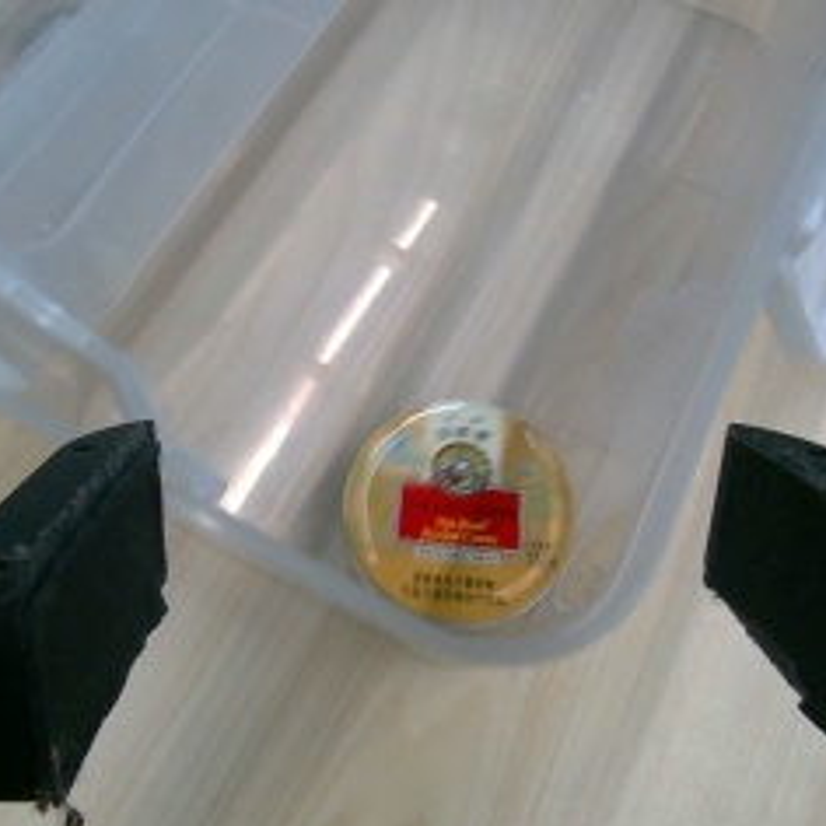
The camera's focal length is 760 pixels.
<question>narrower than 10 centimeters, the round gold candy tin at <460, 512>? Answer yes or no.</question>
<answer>Yes</answer>
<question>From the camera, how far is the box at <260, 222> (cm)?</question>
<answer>The depth of the box at <260, 222> is 30.4 centimeters.</answer>
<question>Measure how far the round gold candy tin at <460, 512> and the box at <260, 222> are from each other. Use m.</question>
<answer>The straight-line distance between the round gold candy tin at <460, 512> and the box at <260, 222> is 0.148 meters.</answer>
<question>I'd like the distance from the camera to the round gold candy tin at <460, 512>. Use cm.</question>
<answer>The range from the camera to the round gold candy tin at <460, 512> is 23.0 centimeters.</answer>
